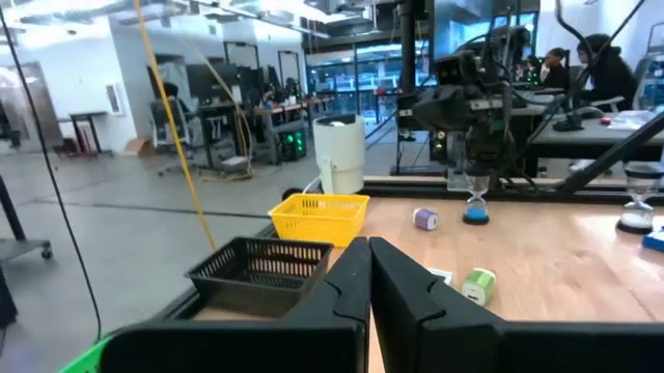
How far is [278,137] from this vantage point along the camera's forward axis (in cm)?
427.8

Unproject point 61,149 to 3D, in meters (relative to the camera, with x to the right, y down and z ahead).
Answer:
(-4.417, -0.656, 5.377)

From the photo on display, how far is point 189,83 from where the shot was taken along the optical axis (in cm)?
387.3

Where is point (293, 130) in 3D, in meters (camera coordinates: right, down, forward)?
(-0.541, -0.780, 4.357)

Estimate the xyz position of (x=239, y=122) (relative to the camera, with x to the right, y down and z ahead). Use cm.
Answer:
(-116.3, -82.0, 408.1)

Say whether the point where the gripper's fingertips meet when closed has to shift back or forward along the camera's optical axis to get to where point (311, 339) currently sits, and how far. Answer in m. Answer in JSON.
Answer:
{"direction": "back", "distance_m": 0.075}

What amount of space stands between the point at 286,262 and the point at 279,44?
5085 millimetres

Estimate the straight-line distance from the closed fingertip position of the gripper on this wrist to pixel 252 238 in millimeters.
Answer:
395

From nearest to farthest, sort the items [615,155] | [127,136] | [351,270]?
[351,270] < [615,155] < [127,136]

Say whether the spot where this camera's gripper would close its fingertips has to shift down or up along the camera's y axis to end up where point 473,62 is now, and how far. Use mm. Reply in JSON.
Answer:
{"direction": "up", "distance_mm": 206}

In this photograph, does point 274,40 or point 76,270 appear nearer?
point 76,270

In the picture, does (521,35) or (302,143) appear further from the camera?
(302,143)

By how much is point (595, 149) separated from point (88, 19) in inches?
244.53

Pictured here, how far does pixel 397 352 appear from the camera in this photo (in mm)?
73

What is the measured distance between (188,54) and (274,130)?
206.4 centimetres

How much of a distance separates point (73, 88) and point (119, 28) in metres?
1.188

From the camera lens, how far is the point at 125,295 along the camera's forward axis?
195.7 cm

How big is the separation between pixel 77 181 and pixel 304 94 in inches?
131.34

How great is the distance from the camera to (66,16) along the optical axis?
4.692 metres

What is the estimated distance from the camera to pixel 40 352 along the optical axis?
1.526 m

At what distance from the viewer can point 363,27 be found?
4.577m

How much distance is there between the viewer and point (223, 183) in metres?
3.854

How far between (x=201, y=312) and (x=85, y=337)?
1681 mm

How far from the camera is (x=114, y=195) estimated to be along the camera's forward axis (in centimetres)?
390.1

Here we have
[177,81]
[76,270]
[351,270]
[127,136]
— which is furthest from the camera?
[127,136]

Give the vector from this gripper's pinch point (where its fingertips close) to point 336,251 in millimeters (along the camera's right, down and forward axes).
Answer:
(-7, 78, 428)

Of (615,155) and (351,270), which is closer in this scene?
(351,270)
